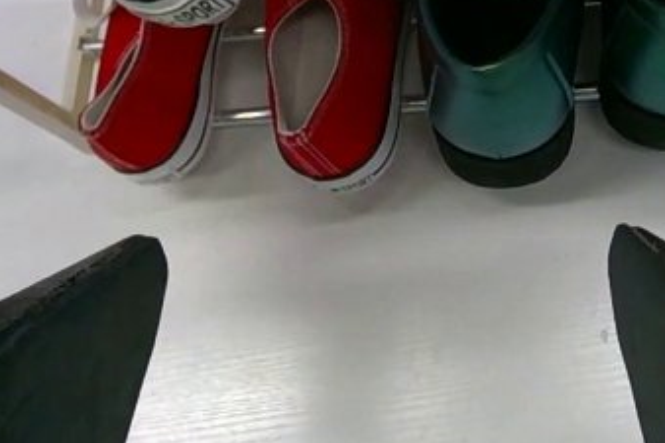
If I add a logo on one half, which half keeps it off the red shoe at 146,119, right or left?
right
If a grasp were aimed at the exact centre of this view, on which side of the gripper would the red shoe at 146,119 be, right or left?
left
